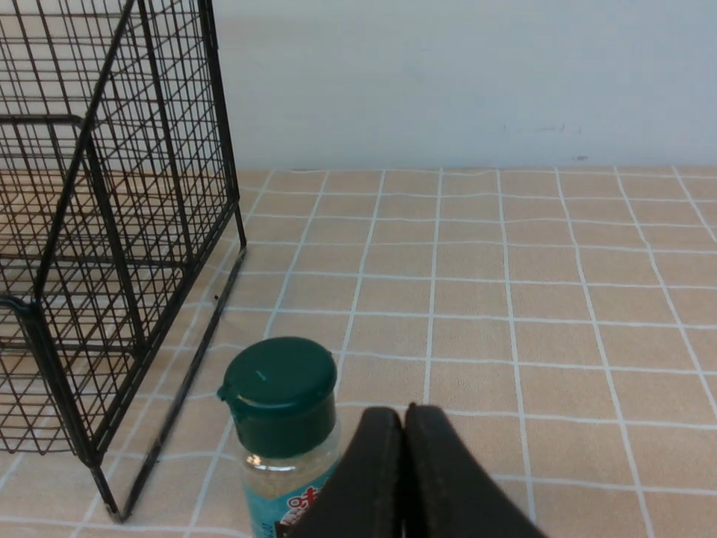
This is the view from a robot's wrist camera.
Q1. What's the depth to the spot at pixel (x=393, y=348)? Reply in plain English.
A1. Somewhere near 39.4cm.

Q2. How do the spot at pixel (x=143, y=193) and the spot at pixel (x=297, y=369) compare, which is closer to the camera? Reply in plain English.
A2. The spot at pixel (x=297, y=369) is nearer.

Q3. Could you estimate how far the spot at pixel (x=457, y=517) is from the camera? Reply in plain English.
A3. Roughly 7.7cm.

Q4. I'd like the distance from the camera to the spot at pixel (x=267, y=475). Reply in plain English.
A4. It's 23.1cm away.

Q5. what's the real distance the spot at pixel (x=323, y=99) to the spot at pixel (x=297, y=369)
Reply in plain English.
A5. Looks like 38.6cm.

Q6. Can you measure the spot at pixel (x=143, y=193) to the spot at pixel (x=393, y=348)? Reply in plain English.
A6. They're about 25.0cm apart.

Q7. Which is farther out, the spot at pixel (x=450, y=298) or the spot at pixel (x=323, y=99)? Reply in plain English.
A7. I'd go with the spot at pixel (x=323, y=99).

